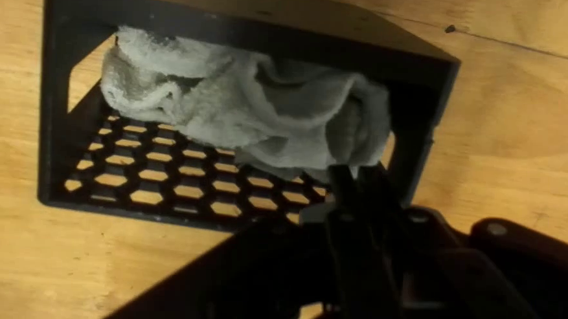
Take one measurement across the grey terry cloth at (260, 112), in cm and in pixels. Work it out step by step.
True span ≈ 13.1 cm
Edge pixels: (101, 81), (386, 138)
Apparent span = sqrt((386 - 101)^2 + (138 - 81)^2) = 291 px
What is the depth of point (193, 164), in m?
0.22
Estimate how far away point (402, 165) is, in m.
0.18
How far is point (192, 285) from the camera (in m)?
0.10
